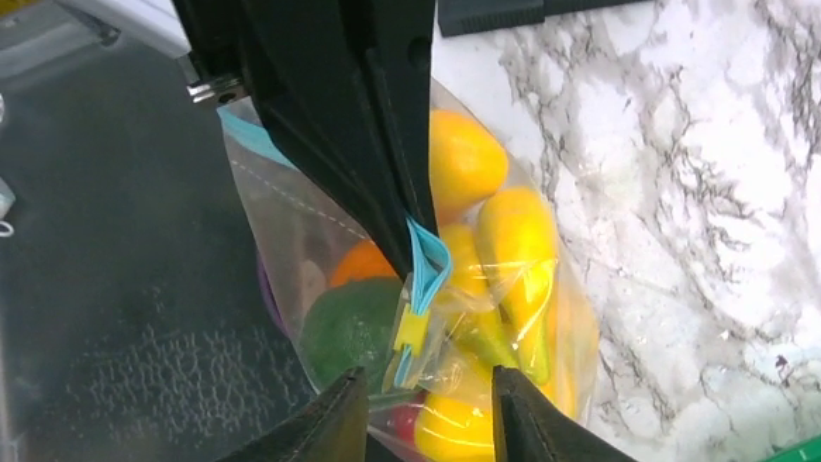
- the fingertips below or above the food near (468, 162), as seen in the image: Below
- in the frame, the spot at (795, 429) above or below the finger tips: Below
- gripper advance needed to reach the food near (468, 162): 10.7 cm
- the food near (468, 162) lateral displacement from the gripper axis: Right by 1.2 cm
